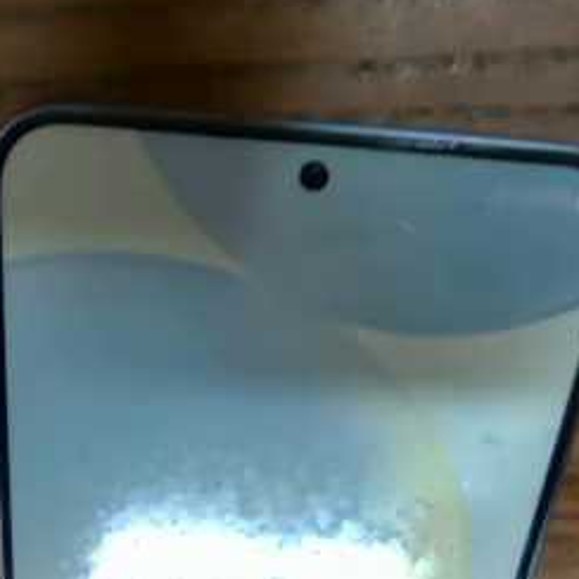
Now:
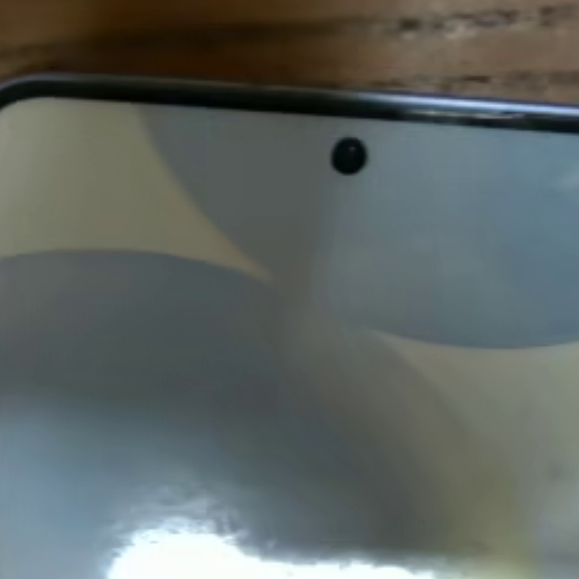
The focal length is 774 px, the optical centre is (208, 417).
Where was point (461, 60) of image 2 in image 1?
[409, 95]
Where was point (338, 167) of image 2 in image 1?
[305, 185]
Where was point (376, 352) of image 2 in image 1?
[337, 338]
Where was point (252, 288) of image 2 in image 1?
[234, 284]
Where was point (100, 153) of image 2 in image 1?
[108, 170]
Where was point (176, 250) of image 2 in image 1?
[170, 251]
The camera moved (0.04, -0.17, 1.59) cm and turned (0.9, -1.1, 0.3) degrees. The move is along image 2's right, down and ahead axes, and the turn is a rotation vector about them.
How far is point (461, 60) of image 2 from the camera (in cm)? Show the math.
Match in image 1: (409, 95)
Lens distortion: small
Without the rotation = (409, 95) rotated by (-0.9, 1.1, -0.3) degrees = (422, 106)
Shift in y = 106 - 60 = 46 px
Pixels from centre = 106 - 417 = -311 px
Depth = (focal length · move down - pixels from centre · move ahead) / shift = (774 · (-0.17) - (-311) · 1.59) / 46 = (-131.58 - (-494.49)) / 46 = 362.91 / 46 = 7.9 cm
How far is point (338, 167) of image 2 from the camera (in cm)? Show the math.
Match in image 1: (305, 185)
Lens distortion: small
Without the rotation = (305, 185) rotated by (-0.9, 1.1, -0.3) degrees = (318, 197)
Shift in y = 197 - 167 = 30 px
Pixels from centre = 197 - 417 = -220 px
Depth = (focal length · move down - pixels from centre · move ahead) / shift = (774 · (-0.17) - (-220) · 1.59) / 30 = (-131.58 - (-349.8)) / 30 = 218.22 / 30 = 7.3 cm
